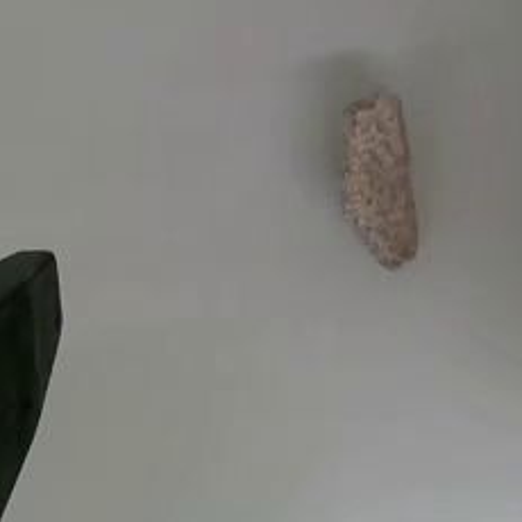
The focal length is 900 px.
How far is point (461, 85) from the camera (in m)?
0.359
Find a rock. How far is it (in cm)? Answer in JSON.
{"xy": [375, 141], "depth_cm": 33.1}
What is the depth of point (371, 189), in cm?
33.2
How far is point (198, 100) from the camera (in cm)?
35.8
